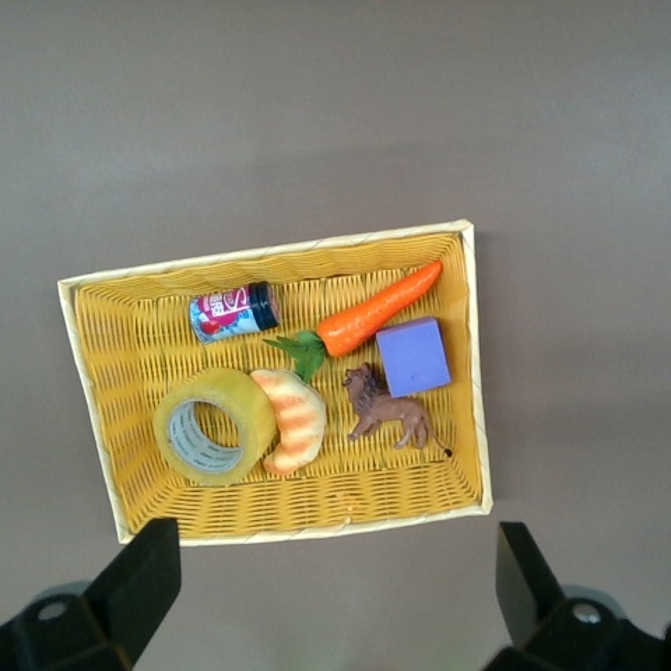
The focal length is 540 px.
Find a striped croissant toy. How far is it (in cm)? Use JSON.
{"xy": [299, 408], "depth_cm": 54.9}
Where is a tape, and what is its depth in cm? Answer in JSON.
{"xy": [190, 453], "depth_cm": 55.7}
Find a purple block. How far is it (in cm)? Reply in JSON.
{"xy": [411, 348], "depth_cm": 51.5}
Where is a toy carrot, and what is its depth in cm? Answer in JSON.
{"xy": [343, 332], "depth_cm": 53.2}
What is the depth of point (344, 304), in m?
0.565
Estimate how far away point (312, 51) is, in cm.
52.2
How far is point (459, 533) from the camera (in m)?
0.616
